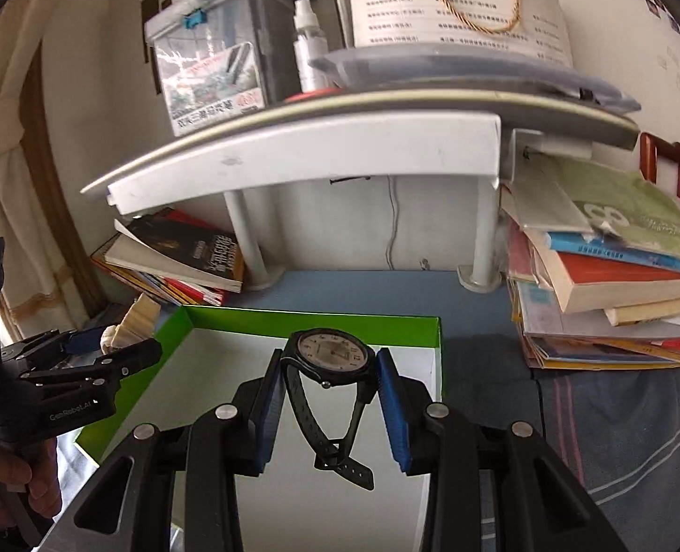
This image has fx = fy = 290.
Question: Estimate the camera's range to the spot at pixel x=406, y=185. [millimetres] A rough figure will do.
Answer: 392

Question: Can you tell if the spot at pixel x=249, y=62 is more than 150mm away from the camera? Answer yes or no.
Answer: yes

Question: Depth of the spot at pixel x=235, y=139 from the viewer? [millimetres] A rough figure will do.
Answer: 123

